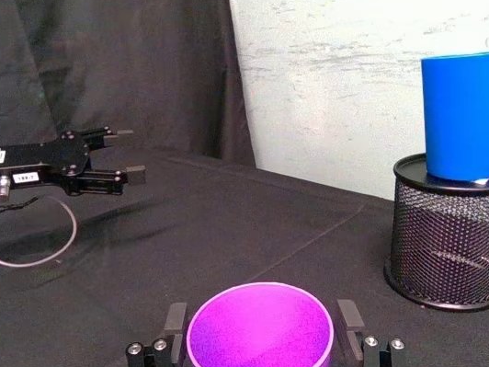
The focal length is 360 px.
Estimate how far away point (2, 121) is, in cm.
68.9
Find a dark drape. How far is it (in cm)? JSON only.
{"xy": [51, 53], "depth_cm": 72.7}
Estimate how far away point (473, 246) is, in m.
0.245
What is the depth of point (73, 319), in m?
0.302
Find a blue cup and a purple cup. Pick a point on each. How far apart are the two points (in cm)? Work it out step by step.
Blue cup: pixel (471, 90), depth ≈ 22.3 cm
Purple cup: pixel (259, 334), depth ≈ 17.1 cm
Offset across the image ≈ 18.8 cm
Depth offset = 22.3 - 17.1 = 5.2 cm
Total distance = sqrt(offset across the image^2 + depth offset^2) = sqrt(18.8^2 + 5.2^2) = 19.5 cm
